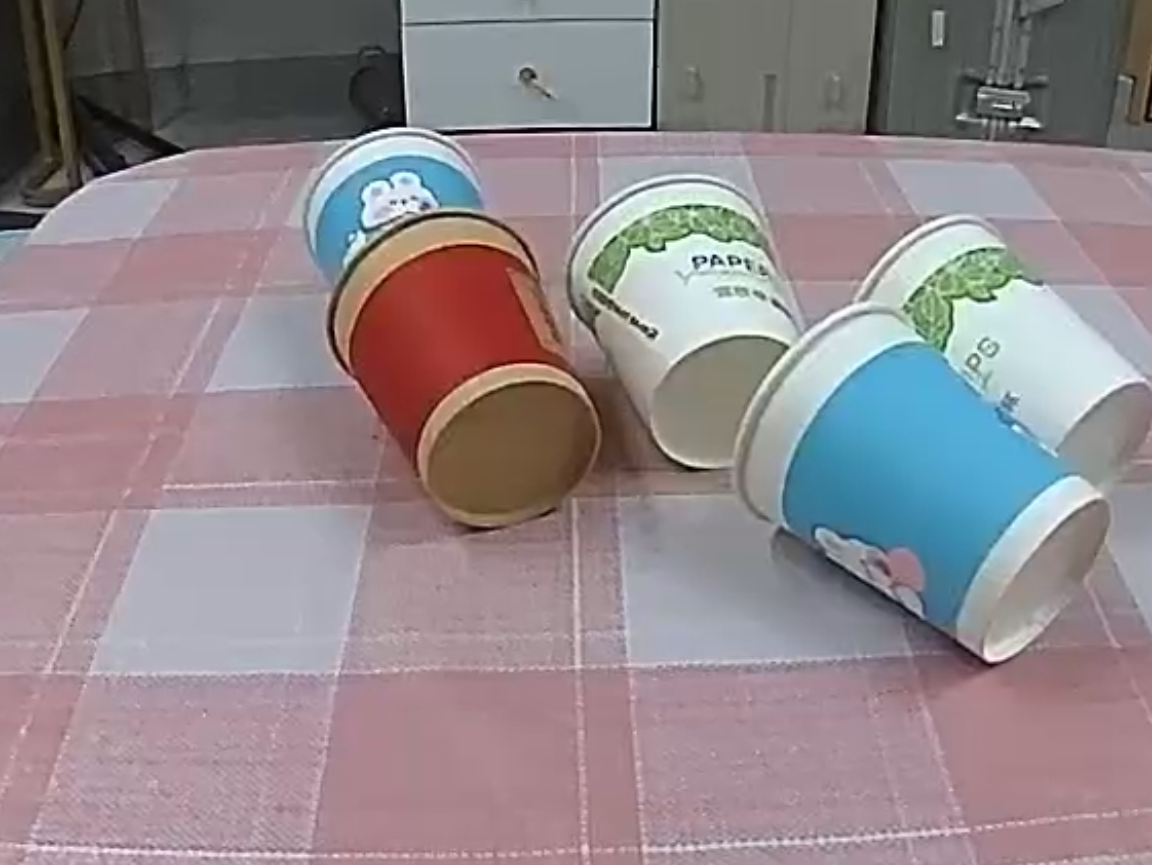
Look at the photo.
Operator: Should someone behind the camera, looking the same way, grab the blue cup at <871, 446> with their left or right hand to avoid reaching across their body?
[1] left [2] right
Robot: [2] right
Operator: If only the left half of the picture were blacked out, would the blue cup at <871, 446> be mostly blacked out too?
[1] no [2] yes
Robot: [1] no
